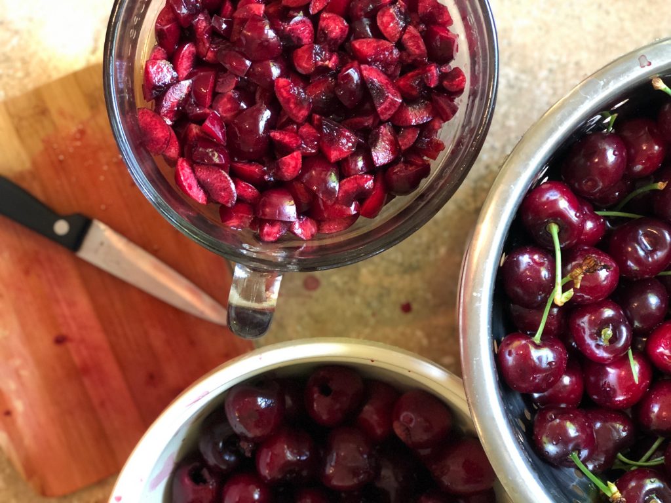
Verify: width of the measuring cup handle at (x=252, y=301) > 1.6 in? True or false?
False.
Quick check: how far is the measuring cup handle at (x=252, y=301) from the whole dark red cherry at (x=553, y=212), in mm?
Around 134 mm, point to point.
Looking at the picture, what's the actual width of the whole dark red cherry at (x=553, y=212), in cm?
Something like 2.7 cm.
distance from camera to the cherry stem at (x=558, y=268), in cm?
Depth: 36.4 cm.
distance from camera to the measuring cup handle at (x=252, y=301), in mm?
Close to 414 mm.
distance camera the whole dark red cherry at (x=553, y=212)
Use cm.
36.7 cm.
